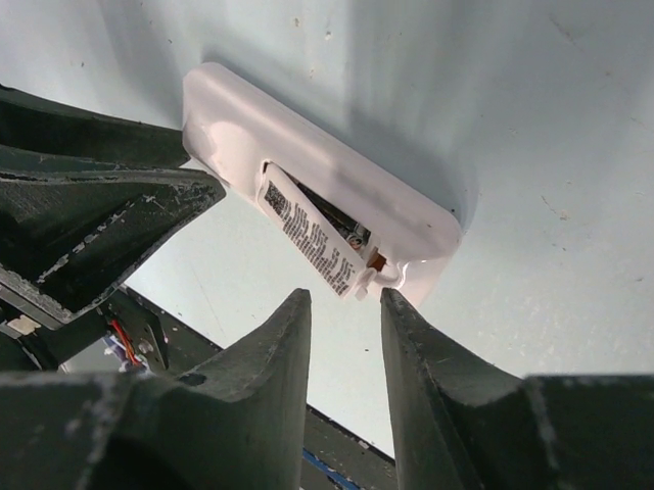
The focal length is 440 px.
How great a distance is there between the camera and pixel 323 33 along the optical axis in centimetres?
15.2

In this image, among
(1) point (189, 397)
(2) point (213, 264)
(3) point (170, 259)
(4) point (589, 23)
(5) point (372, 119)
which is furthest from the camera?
(3) point (170, 259)

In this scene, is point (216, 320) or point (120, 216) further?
point (216, 320)

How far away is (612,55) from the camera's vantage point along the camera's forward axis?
105 millimetres

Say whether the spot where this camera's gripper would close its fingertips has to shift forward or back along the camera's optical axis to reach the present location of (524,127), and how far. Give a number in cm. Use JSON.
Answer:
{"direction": "back", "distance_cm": 2.3}

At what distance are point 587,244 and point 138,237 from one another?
6.69 inches

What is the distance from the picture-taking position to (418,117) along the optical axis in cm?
14.6

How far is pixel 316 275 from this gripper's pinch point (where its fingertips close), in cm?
7.5

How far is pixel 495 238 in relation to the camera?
15.0 cm

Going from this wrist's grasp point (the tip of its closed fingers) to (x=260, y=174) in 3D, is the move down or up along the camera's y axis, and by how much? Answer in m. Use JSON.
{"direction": "up", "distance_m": 0.046}

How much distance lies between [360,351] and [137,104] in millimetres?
181

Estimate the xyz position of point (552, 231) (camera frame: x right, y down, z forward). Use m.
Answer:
(0.071, -0.004, 0.135)

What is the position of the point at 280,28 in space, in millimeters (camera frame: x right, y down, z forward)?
(-17, -80, 162)

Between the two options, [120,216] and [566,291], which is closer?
[566,291]

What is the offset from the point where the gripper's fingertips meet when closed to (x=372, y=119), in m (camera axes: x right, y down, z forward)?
(0.010, -0.063, 0.008)

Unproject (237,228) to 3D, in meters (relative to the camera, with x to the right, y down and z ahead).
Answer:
(-0.049, -0.009, 0.247)

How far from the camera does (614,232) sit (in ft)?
0.407

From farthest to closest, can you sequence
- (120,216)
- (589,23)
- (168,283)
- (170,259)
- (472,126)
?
(168,283) > (170,259) > (120,216) > (472,126) > (589,23)

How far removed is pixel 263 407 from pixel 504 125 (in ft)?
0.359

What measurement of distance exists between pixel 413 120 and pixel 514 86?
3.5 centimetres

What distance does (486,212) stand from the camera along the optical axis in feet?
0.482

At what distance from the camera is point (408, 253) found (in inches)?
5.94

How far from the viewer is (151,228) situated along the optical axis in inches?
7.50

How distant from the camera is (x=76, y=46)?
254mm

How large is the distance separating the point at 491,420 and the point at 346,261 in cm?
11.3

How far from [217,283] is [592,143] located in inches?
9.20

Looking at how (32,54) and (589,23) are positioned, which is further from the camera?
(32,54)
